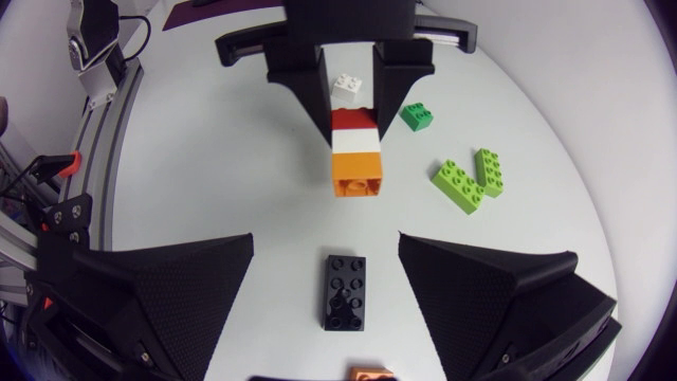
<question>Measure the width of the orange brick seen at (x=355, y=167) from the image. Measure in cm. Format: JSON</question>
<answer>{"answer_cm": 3.0}</answer>
